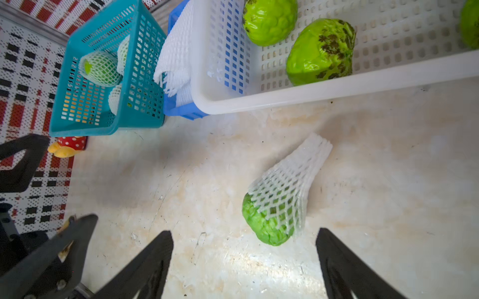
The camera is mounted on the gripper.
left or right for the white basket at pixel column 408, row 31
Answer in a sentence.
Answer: Horizontally, the white basket at pixel column 408, row 31 is offset from the gripper to the right.
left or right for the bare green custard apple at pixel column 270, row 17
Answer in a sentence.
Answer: Horizontally, the bare green custard apple at pixel column 270, row 17 is offset from the gripper to the right.
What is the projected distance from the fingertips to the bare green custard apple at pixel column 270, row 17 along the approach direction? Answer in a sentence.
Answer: The remaining forward travel before the fingers are even with the bare green custard apple at pixel column 270, row 17 is 19.2 centimeters.
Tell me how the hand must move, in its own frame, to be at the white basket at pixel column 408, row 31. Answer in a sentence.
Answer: It's 18.4 centimeters right, 11.2 centimeters up and 15.9 centimeters forward in the gripper's frame.
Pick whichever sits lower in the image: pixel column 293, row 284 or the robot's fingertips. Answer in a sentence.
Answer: Pixel column 293, row 284 is lower in the image.
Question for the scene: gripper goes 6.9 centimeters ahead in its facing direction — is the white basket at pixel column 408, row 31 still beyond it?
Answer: Yes.
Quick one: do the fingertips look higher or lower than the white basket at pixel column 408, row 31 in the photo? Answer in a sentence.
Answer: In the photo, the fingertips appear lower than the white basket at pixel column 408, row 31.
